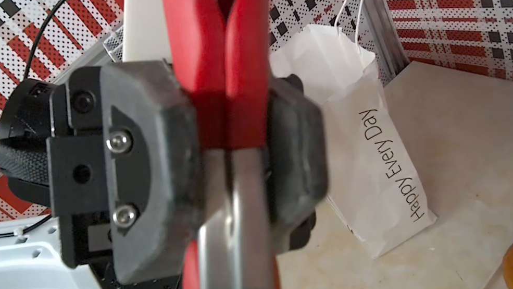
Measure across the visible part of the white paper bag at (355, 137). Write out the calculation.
Actual size ≈ 33.8 cm
Endpoints: (307, 26), (401, 241)
Size in pixels = √((401 − 307)² + (241 − 26)²) = 235 px
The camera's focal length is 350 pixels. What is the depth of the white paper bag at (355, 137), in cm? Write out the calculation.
Distance from the camera = focal length × actual size / size in pixels = 350 × 33.8 / 235 = 50.3 cm
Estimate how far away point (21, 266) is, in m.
0.252
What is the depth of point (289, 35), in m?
0.731
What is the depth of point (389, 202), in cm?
47.8
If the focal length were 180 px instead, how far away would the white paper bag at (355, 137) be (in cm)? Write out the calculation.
Distance from the camera = focal length × actual size / size in pixels = 180 × 33.8 / 235 = 25.9 cm
